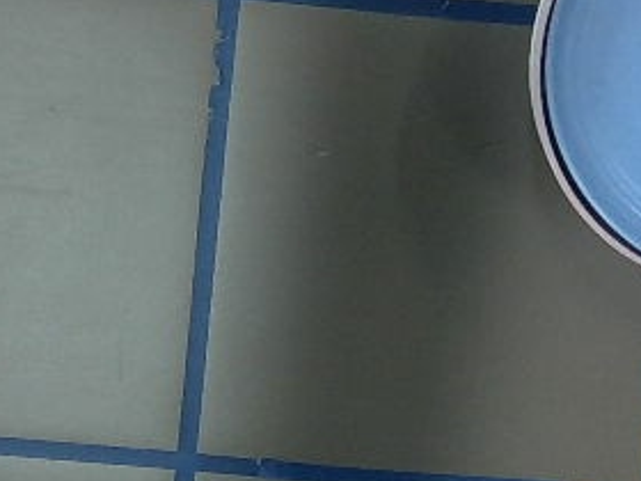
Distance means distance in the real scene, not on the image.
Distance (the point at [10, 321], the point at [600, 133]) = 12 in
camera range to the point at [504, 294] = 21 in
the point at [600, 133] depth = 20 in
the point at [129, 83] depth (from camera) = 20 in
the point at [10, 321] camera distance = 21 in
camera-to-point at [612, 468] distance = 22 in
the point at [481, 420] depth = 22 in
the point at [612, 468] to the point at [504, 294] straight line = 4 in
